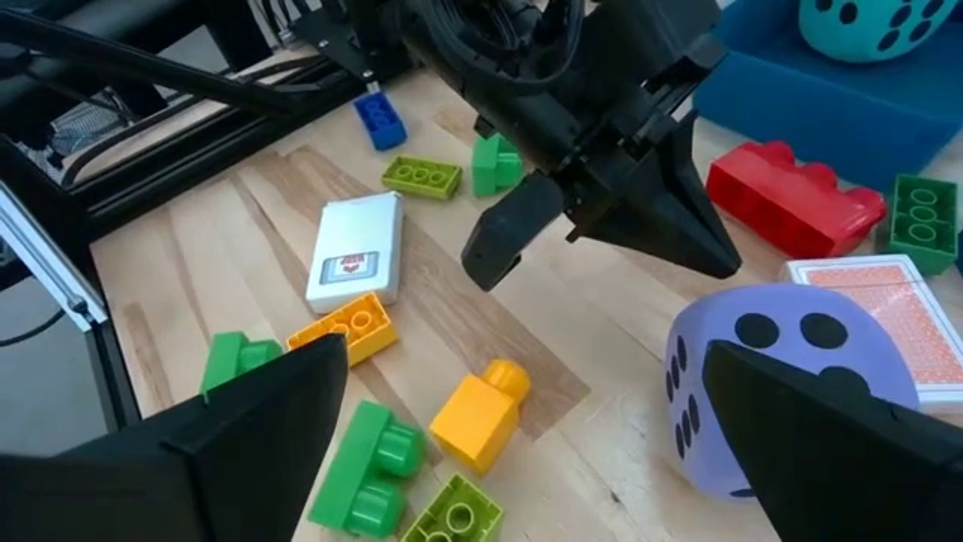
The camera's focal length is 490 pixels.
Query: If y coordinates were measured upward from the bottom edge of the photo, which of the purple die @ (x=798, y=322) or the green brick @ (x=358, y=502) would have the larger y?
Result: the purple die
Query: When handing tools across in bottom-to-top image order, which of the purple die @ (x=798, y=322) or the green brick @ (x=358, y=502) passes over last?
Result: the purple die
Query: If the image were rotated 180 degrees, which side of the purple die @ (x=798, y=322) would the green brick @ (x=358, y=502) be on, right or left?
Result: right
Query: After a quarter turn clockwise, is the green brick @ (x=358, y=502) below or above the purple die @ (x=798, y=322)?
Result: above
